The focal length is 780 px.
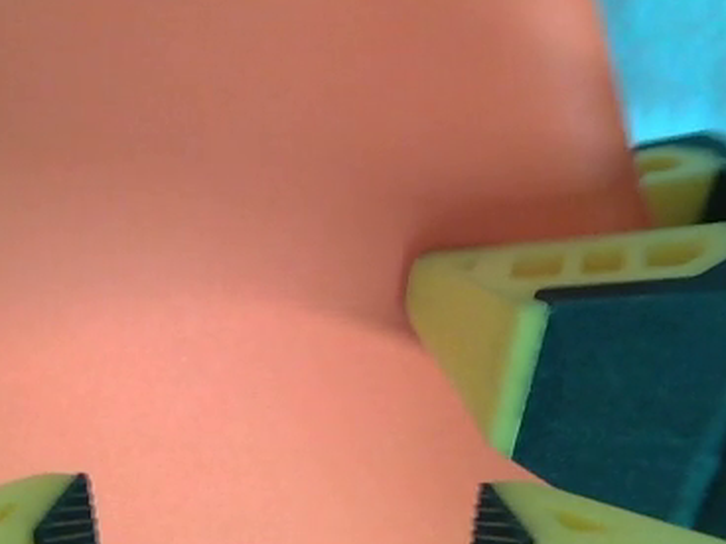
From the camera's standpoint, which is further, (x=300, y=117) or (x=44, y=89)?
(x=300, y=117)

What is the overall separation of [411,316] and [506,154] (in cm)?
4.5

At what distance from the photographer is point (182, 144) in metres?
0.161

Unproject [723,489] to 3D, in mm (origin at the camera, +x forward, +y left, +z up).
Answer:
(149, -64, -39)

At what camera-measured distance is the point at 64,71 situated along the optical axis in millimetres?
148

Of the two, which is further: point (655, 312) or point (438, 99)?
point (438, 99)

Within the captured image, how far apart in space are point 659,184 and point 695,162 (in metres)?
0.011

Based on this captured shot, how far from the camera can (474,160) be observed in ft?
0.607

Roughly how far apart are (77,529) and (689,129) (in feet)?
1.286

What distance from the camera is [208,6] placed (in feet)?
0.524

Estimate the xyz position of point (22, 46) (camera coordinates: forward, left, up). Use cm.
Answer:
(14.3, 6.6, 4.4)

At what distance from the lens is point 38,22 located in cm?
14.5

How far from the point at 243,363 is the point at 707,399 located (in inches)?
3.67

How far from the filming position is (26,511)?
0.078m

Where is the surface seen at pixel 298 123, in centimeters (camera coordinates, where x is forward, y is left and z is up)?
(17.1, 1.4, 3.3)

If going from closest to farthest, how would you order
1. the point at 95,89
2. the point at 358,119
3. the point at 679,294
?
the point at 679,294, the point at 95,89, the point at 358,119

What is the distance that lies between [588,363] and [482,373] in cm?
2.1

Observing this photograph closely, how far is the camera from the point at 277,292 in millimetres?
177

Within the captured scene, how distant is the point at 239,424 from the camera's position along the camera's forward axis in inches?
7.06

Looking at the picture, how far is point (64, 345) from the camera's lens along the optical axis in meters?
0.153

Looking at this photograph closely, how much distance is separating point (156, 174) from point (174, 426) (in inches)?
2.20

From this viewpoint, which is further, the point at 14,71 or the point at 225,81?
the point at 225,81

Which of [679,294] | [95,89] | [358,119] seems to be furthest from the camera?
[358,119]
